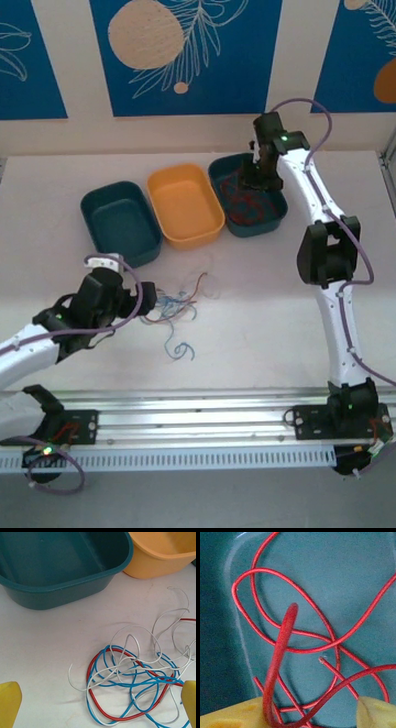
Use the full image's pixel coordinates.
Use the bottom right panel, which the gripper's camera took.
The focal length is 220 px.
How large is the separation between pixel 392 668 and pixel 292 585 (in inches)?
3.63

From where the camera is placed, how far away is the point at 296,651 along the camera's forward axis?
16.6 centimetres

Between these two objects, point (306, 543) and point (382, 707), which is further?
point (306, 543)

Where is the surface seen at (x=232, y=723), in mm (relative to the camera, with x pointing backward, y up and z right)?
(-74, -31, -21)

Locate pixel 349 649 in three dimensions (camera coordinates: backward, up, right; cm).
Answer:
(-15.8, -1.4, 3.8)

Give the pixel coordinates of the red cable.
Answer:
[281, 646]

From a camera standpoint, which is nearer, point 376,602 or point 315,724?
point 376,602

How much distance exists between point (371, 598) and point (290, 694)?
9.4 centimetres

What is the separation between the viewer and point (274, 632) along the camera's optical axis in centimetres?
17.3

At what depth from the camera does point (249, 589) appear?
175 mm

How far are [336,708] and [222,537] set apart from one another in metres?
0.15

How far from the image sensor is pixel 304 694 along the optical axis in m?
0.17

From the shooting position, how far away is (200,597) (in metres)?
0.16

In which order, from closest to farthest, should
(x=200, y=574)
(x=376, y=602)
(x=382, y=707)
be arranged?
1. (x=382, y=707)
2. (x=376, y=602)
3. (x=200, y=574)

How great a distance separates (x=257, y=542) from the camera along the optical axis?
0.17 meters

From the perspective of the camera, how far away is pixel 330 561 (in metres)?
0.16

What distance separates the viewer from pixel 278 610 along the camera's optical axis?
0.17 metres
